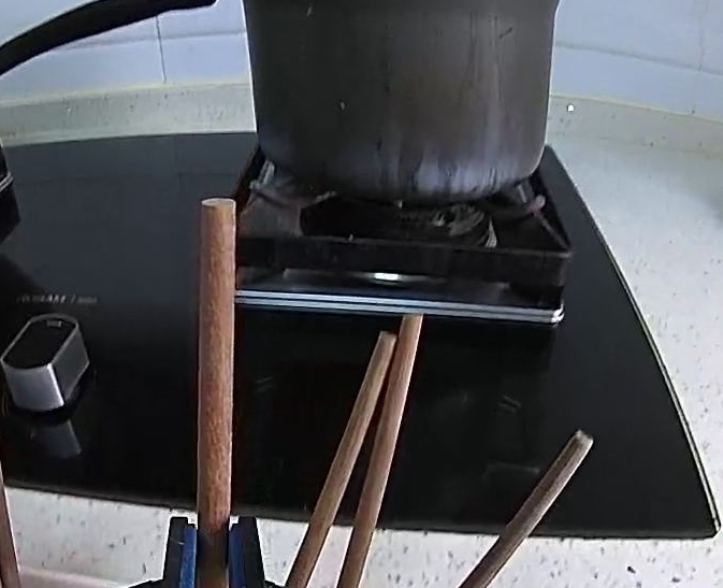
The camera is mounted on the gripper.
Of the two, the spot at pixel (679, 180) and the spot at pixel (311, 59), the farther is the spot at pixel (679, 180).
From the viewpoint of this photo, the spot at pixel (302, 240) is 14.7 in away.
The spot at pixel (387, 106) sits 12.9 in from the camera.
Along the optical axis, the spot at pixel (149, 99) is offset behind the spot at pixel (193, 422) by 14.7 in.
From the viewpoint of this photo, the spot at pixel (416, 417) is 12.8 in away.
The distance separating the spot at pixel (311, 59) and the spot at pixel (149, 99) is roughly 16.7 in.
